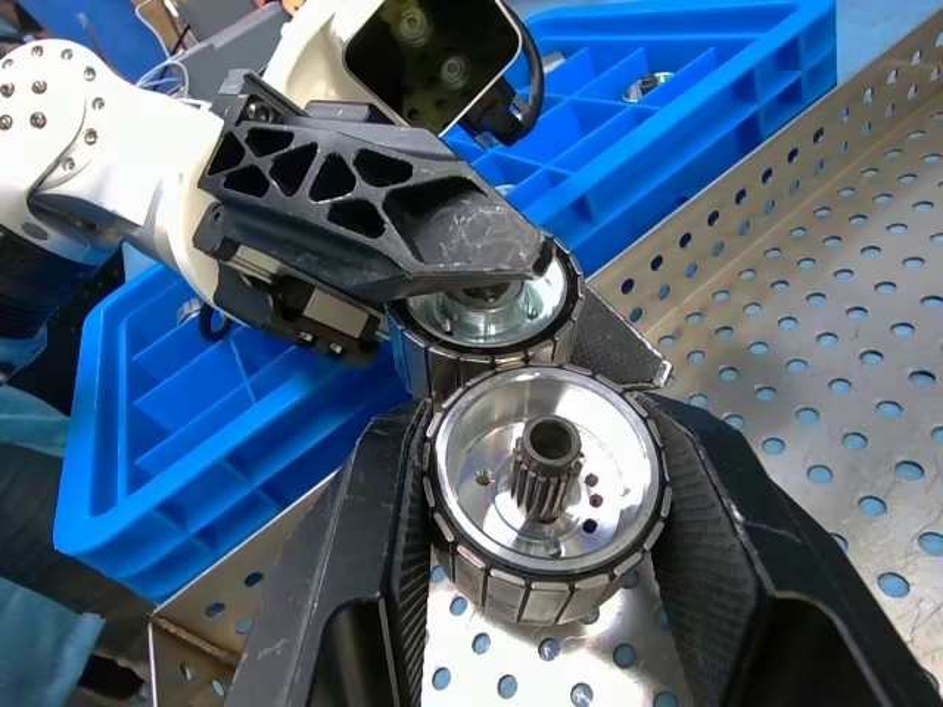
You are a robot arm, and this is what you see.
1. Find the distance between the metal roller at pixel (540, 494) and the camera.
Around 79 millimetres.
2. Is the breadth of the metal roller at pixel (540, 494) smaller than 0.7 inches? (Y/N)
N.
